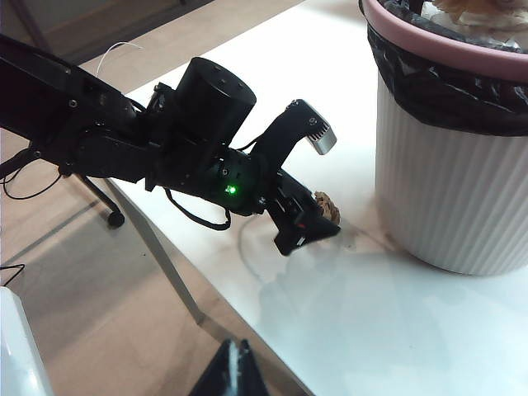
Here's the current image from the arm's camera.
[request] lateral offset of the trash can seen at (x=451, y=140) from the gripper fingers?
a) right by 13.6 cm
b) left by 13.6 cm
[reply] a) right by 13.6 cm
[request] I need the approach-axis distance from the fingertips to the trash can seen at (x=451, y=140).
a) 32.4 cm
b) 19.2 cm
c) 11.4 cm
d) 54.5 cm
[reply] b) 19.2 cm
